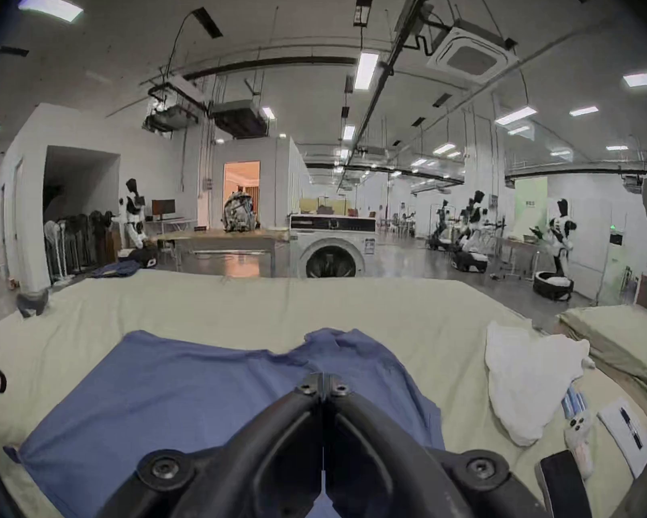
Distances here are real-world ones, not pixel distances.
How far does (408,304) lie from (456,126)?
7.788 m

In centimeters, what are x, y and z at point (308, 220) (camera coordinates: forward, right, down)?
(148.2, -9.7, -25.3)

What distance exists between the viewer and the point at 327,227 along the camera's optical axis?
4.858 ft

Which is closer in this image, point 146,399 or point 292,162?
point 146,399

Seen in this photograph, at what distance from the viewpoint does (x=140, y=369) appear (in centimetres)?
32.8

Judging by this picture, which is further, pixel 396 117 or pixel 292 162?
pixel 396 117

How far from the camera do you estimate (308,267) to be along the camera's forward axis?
5.162 feet

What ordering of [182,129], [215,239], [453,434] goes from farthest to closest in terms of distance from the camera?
[182,129]
[215,239]
[453,434]

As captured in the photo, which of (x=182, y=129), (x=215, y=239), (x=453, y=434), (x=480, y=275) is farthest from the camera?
(x=182, y=129)

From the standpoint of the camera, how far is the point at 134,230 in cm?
287.4

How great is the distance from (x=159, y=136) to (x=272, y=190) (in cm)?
352.4

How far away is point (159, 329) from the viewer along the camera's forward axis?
481 millimetres

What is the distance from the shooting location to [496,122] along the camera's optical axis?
360.9 cm

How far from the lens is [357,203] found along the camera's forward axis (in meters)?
7.595

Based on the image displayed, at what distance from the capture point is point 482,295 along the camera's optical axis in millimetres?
823

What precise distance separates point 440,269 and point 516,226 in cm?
216.2

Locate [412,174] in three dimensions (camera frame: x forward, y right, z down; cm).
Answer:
(707.7, 299.1, -289.1)

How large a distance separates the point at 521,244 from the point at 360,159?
6014 mm

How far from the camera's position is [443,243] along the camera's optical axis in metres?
5.910

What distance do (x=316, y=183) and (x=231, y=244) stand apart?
23.201 feet

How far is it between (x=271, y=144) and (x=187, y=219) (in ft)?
10.001

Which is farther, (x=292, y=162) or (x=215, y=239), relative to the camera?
(x=292, y=162)

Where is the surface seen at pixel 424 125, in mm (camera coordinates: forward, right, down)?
(7480, 3925, -5310)
